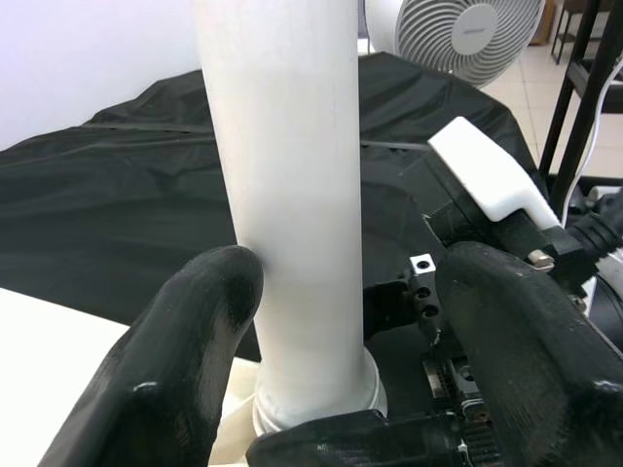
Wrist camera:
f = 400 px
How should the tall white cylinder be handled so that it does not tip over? Grip it firmly and keep it upright.
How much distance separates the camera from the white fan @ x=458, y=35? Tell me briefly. Close to 62.3 cm.
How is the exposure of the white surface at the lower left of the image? It is overexposed, appearing as almost pure white with little visible detail.
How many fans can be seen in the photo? One fan.
